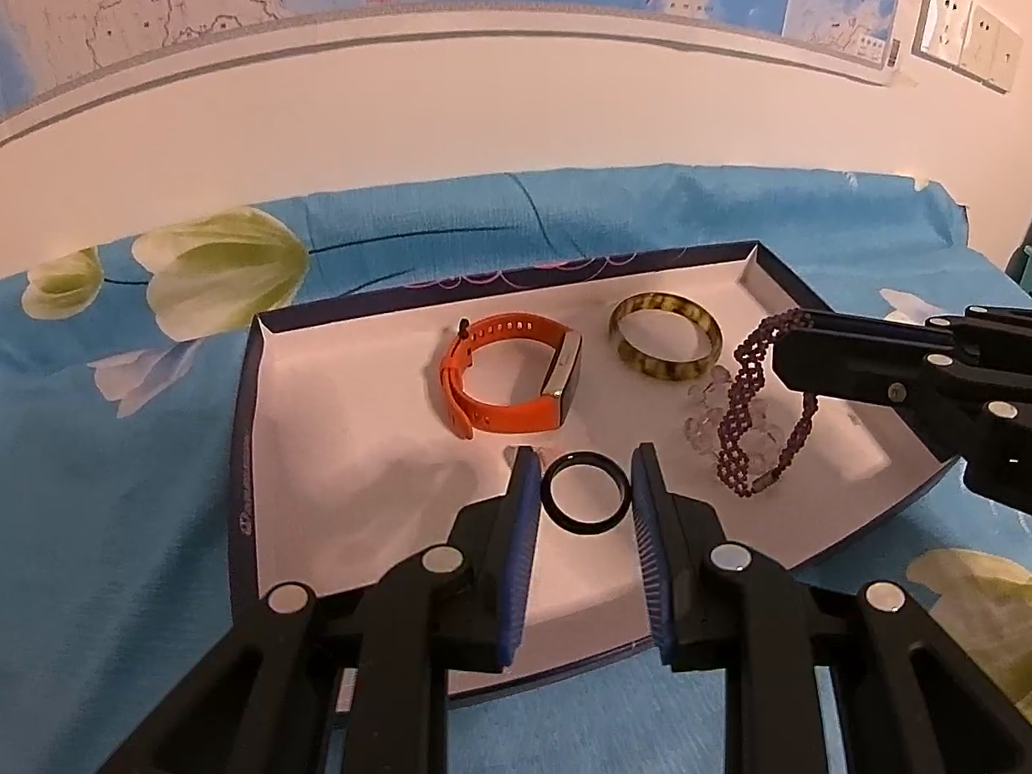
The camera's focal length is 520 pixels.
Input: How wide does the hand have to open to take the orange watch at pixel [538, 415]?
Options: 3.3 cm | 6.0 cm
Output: 6.0 cm
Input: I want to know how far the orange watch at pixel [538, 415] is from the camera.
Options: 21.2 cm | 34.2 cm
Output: 21.2 cm
